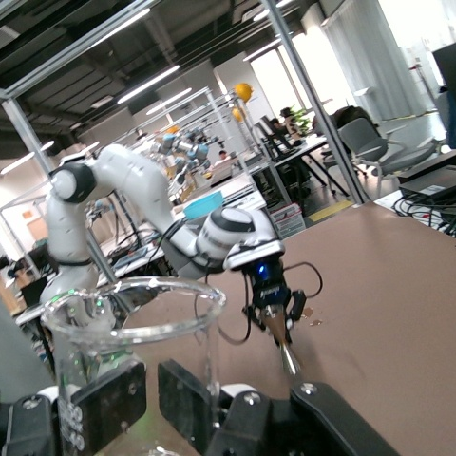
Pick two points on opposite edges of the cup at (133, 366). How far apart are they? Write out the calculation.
Real size ≈ 4.4 cm
Opposite edges: (56, 366), (216, 366)
Apparent size = 216 − 56 = 160 px
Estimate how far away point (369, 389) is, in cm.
66.4
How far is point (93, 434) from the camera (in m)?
0.090
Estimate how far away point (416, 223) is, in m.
1.147
